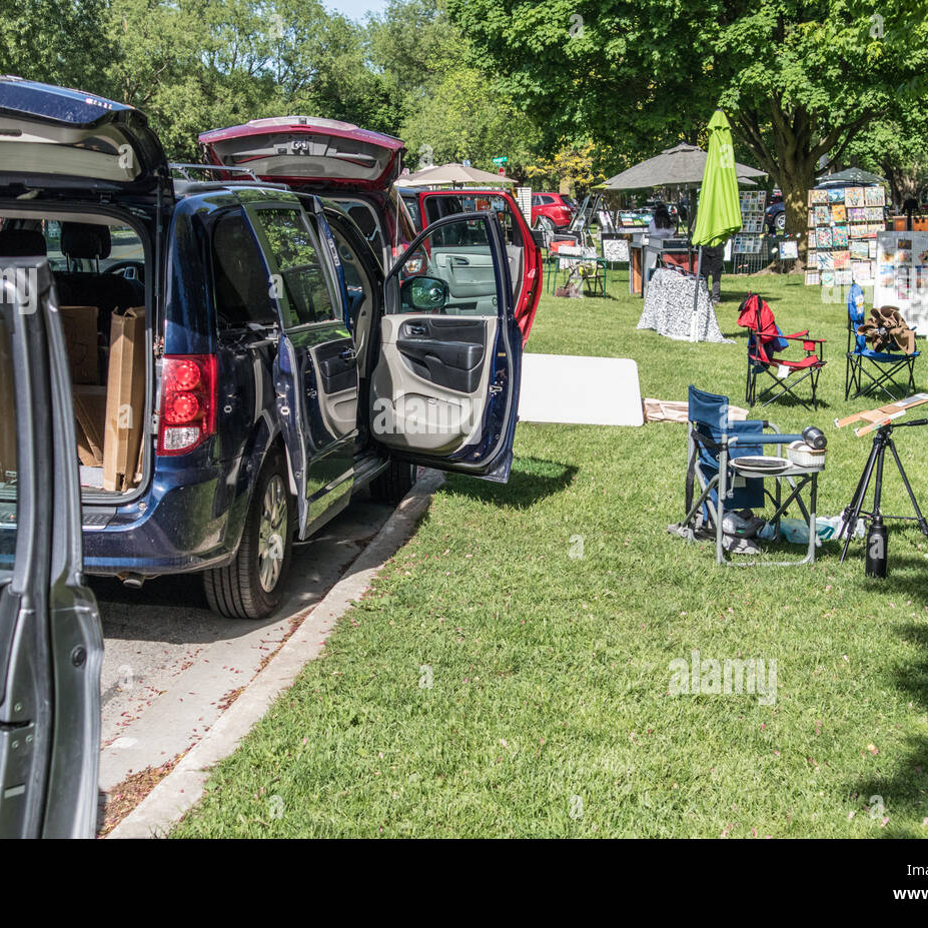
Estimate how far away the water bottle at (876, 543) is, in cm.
635.5
